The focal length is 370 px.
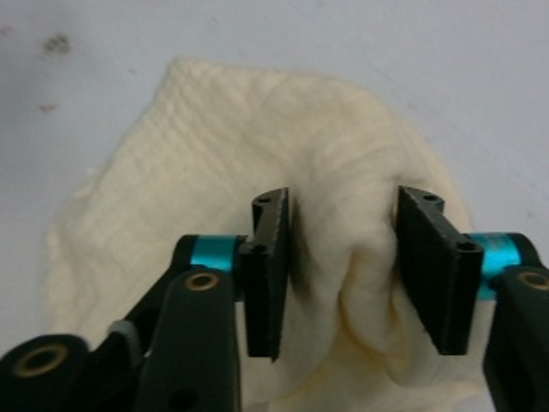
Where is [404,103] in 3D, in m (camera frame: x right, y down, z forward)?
(0.064, -0.051, 0.180)

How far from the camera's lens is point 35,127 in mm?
231

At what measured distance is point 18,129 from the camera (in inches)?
9.22

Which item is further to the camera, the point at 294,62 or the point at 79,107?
the point at 79,107

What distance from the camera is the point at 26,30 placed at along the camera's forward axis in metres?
0.283

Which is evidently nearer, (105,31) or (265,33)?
(265,33)

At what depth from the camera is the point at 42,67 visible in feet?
0.846

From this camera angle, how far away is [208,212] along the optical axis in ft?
0.540

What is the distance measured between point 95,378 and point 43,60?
0.887ft

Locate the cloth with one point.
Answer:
(225, 155)

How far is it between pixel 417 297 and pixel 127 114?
19.4 centimetres

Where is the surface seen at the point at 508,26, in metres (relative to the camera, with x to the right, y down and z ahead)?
(0.125, -0.096, 0.188)

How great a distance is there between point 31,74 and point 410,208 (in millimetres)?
269

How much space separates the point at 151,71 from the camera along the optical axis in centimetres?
23.2

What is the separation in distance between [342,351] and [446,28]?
0.182m

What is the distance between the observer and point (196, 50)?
0.764 ft

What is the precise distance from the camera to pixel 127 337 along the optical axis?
0.209 ft

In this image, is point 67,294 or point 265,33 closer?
point 67,294
